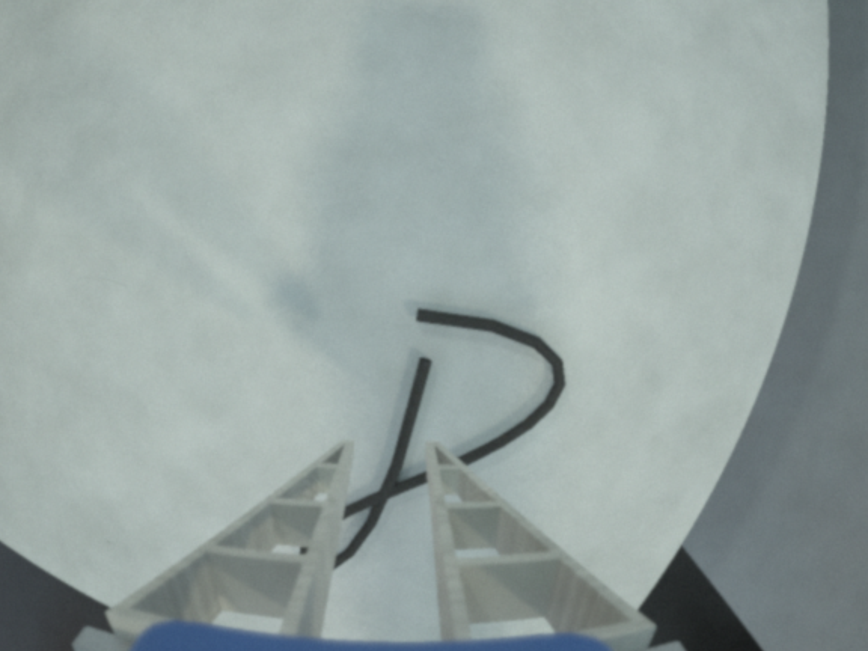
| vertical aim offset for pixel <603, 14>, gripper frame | 17.7 cm up |
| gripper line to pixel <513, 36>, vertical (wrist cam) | 15.8 cm up |
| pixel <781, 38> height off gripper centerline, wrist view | 19.4 cm up |
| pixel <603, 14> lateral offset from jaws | 9.5 cm right |
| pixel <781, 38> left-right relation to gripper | right |
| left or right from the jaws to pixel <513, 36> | right |
